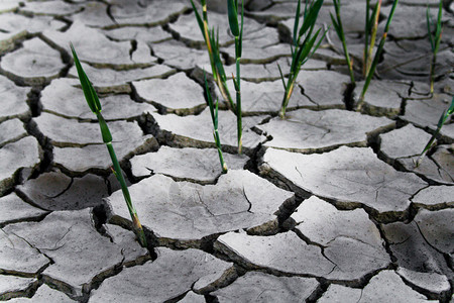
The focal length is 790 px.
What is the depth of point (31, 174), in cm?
60.1
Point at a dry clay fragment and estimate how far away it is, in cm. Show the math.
Pixel: (202, 206)
Opposite edges: (113, 210), (291, 196)
Size in the image = sqrt((291 - 113)^2 + (210 - 196)^2) = 179 px
Actual size: about 12.7 cm
Depth = focal length * actual size / size in the image = 790 * 12.7 / 179 = 56.1 cm
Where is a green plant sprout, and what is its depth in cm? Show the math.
Pixel: (108, 142)
Opposite edges: (72, 45), (144, 245)
Size in the image = sqrt((144 - 72)^2 + (245 - 45)^2) = 213 px
Actual size: about 12.8 cm
Depth = focal length * actual size / size in the image = 790 * 12.8 / 213 = 47.5 cm
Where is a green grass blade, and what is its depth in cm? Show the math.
Pixel: (86, 85)
Opposite edges: (70, 43), (97, 111)
Size in the image = sqrt((97 - 70)^2 + (111 - 43)^2) = 73 px
Actual size: about 4.4 cm
Depth = focal length * actual size / size in the image = 790 * 4.4 / 73 = 47.6 cm
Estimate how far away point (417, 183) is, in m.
0.586
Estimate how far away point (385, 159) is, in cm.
61.9
